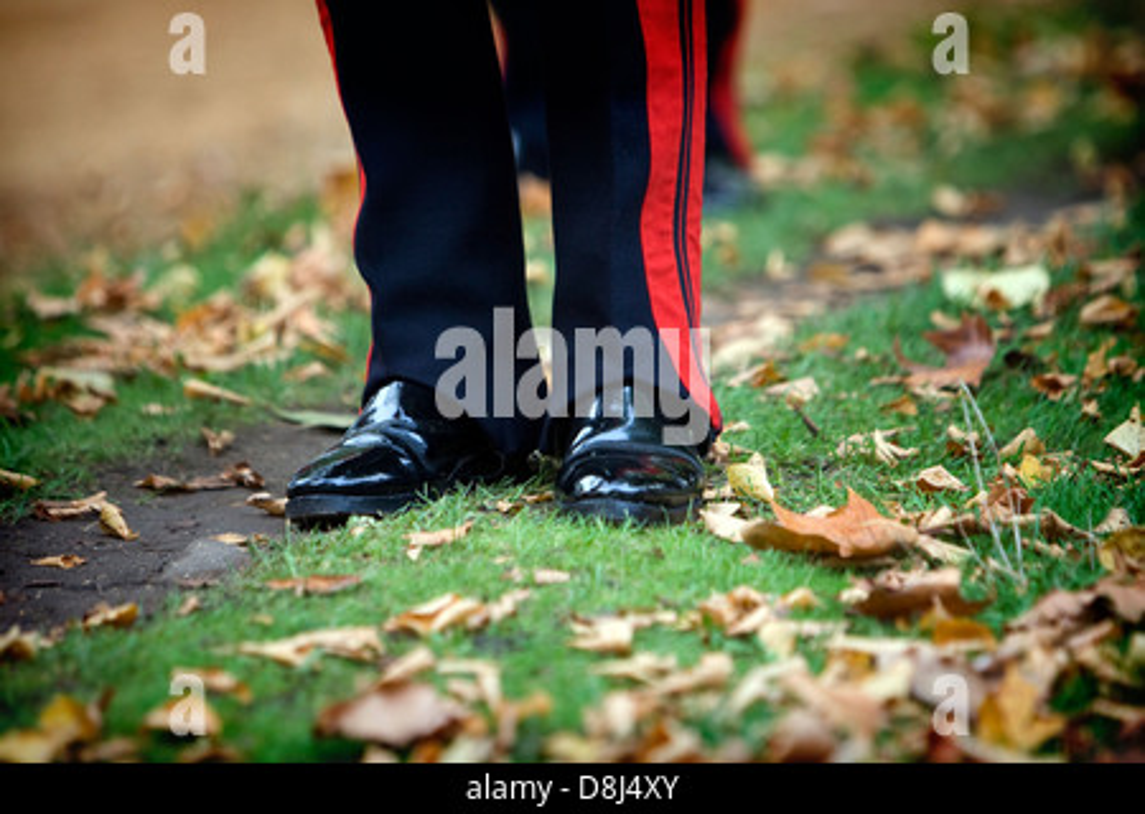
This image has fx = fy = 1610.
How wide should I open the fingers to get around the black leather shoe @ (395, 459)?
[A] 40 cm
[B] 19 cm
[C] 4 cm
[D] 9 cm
D
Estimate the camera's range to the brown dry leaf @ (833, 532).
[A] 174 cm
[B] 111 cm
B
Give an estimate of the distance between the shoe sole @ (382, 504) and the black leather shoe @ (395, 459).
4 cm
